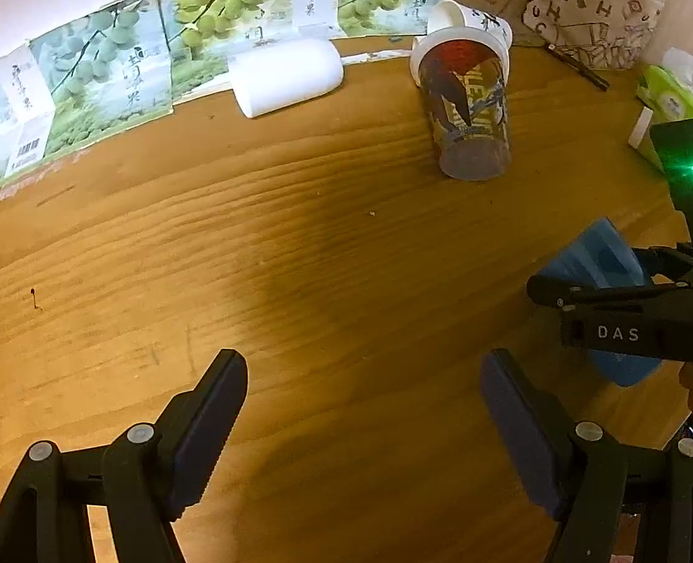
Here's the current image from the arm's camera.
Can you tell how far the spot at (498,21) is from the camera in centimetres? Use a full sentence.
The spot at (498,21) sits 34.2 cm from the camera.

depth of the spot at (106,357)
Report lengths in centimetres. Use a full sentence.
The spot at (106,357) appears at a camera distance of 20.8 cm.

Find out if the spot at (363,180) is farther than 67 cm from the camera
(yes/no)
no

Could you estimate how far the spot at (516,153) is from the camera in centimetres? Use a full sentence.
The image puts the spot at (516,153) at a depth of 30.8 cm.

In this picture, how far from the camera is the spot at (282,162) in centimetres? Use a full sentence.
The distance between the camera and the spot at (282,162) comes out to 28.6 cm.

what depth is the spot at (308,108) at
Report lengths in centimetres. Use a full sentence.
Relative to the camera, the spot at (308,108) sits at a depth of 31.8 cm.

